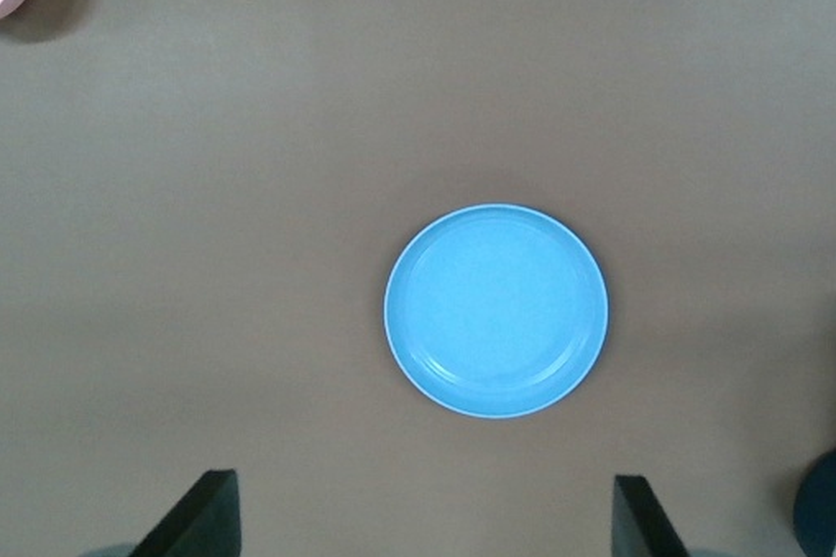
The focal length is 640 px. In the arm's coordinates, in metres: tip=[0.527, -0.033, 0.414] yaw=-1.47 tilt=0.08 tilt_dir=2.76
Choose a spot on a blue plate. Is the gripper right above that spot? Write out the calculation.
Blue plate: at (496, 309)
Going straight down, the gripper lands at: (474, 239)
Error right in the image ≈ 0.020 m
Error up in the image ≈ -0.064 m
Image right, in the arm's axes = (cos(yaw), sin(yaw)) = (cos(-1.47), sin(-1.47)) = (0.101, -0.995)
Image up, in the arm's axes = (-sin(yaw), cos(yaw)) = (0.995, 0.101)
Move = error right · image right + error up · image up = 0.020 · (0.101, -0.995) + (-0.064) · (0.995, 0.101) = (-0.062, -0.026) m
Target = tip + move = (0.527, -0.033) + (-0.062, -0.026) = (0.465, -0.059) m
Distance to move = √((-0.062)² + (-0.026)²) = 0.067 m
Lined up (within 0.02 m)? 0.067 ≥ 0.02, so no
